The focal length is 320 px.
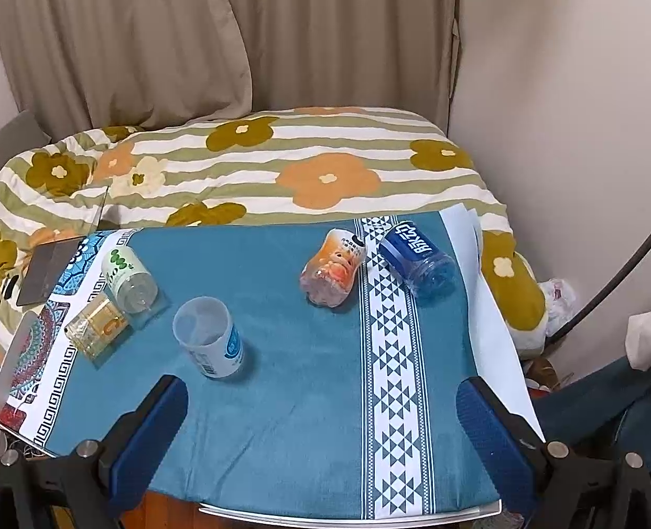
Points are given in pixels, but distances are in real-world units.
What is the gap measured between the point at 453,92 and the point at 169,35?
1.28 metres

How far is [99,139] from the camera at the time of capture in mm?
1216

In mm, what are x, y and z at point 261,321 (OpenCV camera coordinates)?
(-77, 68, 383)

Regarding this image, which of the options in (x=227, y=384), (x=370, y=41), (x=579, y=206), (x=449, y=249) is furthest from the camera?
(x=370, y=41)

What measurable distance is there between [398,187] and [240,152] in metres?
0.54

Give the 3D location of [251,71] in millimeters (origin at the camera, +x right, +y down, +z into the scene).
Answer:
(-327, -887, 1255)

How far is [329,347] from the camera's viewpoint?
14.06 inches

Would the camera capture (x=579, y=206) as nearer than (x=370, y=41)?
Yes

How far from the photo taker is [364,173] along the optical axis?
0.92m

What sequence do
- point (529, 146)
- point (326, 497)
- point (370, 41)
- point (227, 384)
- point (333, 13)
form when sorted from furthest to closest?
point (370, 41) > point (333, 13) > point (529, 146) > point (227, 384) > point (326, 497)

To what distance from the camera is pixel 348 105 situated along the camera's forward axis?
1.42 meters

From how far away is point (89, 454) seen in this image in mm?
55

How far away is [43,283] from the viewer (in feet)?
2.17

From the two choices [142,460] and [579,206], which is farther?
[579,206]

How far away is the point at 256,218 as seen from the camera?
81.2 centimetres

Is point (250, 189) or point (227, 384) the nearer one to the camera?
point (227, 384)

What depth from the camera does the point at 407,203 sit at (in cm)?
81.6

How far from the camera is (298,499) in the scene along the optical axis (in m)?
0.24

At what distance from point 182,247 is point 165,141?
0.91m

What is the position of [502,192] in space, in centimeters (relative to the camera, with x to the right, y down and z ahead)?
(62.8, -26.6, 100.3)

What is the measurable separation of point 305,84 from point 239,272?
1.24 metres

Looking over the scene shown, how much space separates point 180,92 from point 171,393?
1564 millimetres

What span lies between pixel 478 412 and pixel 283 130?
45.80 inches
